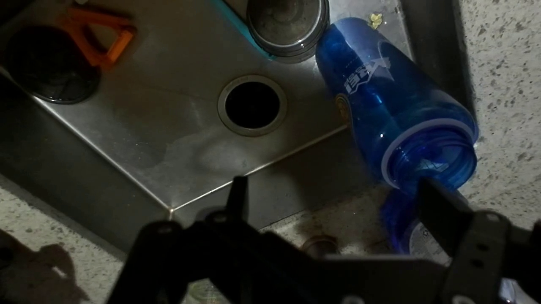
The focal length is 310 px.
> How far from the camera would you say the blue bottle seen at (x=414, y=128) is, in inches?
approx. 9.2 inches
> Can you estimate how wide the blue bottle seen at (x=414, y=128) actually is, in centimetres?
approx. 9.0 centimetres
